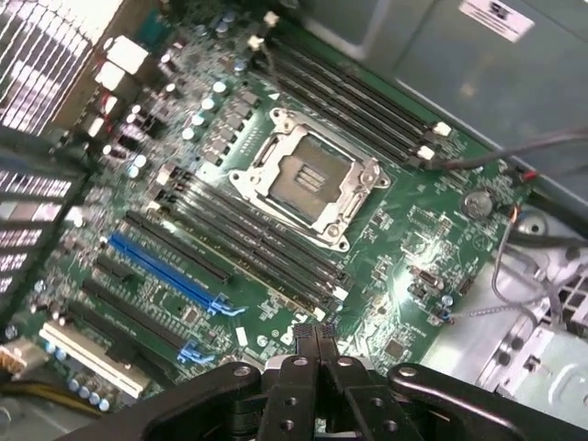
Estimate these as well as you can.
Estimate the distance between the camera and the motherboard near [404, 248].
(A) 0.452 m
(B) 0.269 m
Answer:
B
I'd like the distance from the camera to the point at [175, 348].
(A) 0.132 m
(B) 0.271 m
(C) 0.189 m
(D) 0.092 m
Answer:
B
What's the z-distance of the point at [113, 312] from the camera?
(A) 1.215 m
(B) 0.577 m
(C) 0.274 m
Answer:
C
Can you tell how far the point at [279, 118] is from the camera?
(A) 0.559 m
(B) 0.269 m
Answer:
B
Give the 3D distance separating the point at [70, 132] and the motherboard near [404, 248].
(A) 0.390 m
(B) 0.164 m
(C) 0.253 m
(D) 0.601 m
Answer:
C
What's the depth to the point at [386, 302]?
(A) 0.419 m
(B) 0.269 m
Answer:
B
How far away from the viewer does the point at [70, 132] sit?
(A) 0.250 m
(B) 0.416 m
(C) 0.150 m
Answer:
A
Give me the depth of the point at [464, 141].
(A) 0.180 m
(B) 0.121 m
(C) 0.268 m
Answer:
C
